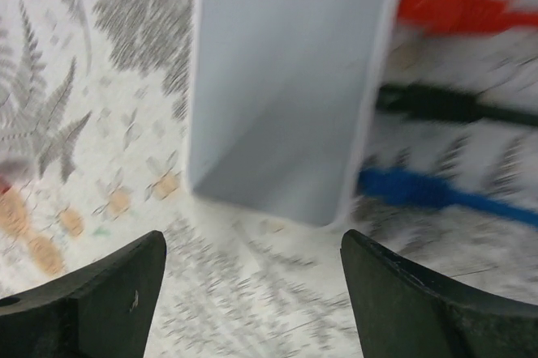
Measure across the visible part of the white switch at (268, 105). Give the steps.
Actual size ≈ 6.9 cm
Endpoints: (189, 101), (372, 112)
Apparent size = sqrt((372 - 189)^2 + (112 - 101)^2) = 183 px
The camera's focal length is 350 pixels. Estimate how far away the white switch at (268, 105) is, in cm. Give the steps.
Depth = focal length * actual size / apparent size = 350 * 6.9 / 183 = 13.2 cm
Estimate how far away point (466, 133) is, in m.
0.128
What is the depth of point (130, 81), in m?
0.173
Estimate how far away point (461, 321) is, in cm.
6.3
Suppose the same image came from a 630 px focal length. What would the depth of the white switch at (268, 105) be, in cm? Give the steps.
Depth = focal length * actual size / apparent size = 630 * 6.9 / 183 = 23.8 cm
